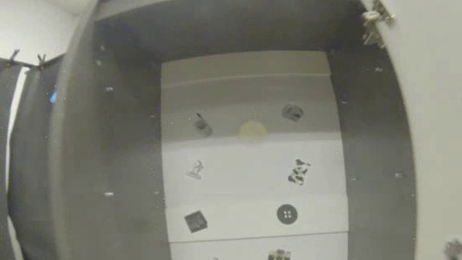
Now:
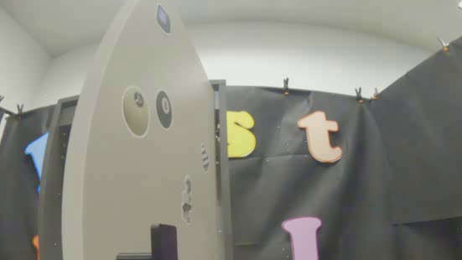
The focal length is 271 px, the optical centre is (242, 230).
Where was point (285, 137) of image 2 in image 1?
hidden
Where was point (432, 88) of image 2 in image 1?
out of view
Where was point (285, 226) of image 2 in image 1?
hidden
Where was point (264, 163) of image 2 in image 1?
hidden
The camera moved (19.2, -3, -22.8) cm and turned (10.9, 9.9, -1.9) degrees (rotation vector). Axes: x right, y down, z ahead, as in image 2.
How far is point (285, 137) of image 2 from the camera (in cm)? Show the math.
In image 1: hidden, so can't triangulate
Depth ≈ 106.2 cm
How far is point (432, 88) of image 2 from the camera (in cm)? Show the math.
In image 1: out of view, so can't triangulate
Depth ≈ 68.4 cm
